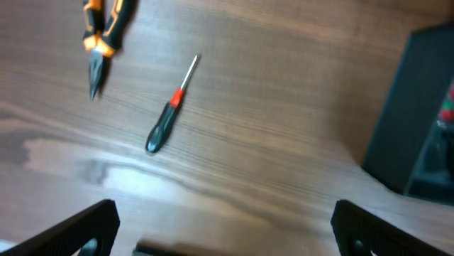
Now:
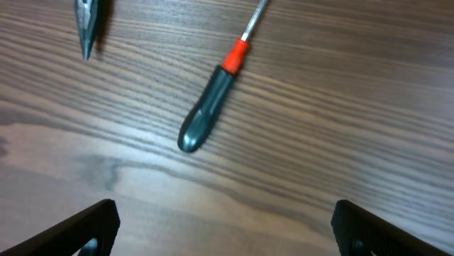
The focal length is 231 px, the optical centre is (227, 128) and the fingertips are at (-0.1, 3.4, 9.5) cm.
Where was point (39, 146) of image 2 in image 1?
[53, 154]
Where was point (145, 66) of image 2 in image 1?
[127, 103]
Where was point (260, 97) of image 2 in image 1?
[194, 119]
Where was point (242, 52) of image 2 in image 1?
[181, 94]
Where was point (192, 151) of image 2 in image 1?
[154, 153]
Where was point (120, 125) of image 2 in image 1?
[110, 139]
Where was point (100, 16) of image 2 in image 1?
[102, 76]
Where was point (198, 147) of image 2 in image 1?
[158, 150]
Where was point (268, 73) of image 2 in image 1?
[197, 105]
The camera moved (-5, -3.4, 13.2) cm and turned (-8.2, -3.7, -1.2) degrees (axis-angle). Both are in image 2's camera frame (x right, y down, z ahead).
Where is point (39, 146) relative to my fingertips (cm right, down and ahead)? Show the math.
Match in image 1: (53, 154)
Lens distortion: small
With the camera's turn undone = (53, 154) rotated by (8.2, 3.7, 1.2) degrees = (76, 117)
Shift in x = 76 - 39 = 37 px
Pixels from centre = 76 - 227 = -151 px
Depth = (focal length * move right - pixels from centre * move ahead) / shift = (231 * (-5) - (-151) * 13.2) / 37 = (-1155 - (-1993.2)) / 37 = 838.2 / 37 = 22.7 cm
Right of the camera ≈ -18.7 cm
Down from the camera ≈ 1.8 cm
Offset = (right, down, depth) - fingertips = (-18.7, 1.8, 22.7) - (-0.1, 3.4, 9.5) = (-18.6, -1.6, 13.2) cm
Between the fingers? no
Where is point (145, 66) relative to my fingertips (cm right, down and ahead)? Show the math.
Match in image 1: (127, 103)
Lens distortion: small
With the camera's turn undone = (127, 103) rotated by (8.2, 3.7, 1.2) degrees = (143, 68)
Shift in x = 143 - 145 = -2 px, too small to triangulate
Depth ≈ 18.6 cm
Right of the camera = (x - centre x) * depth / focal length = (145 - 227) * 18.6 / 231 = -6.6 cm
Down from the camera = (y - centre y) * depth / focal length = (66 - 128) * 18.6 / 231 = -5.0 cm
Offset = (right, down, depth) - fingertips = (-6.6, -5.0, 18.6) - (-0.1, 3.4, 9.5) = (-6.5, -8.4, 9.1) cm
Between the fingers? no
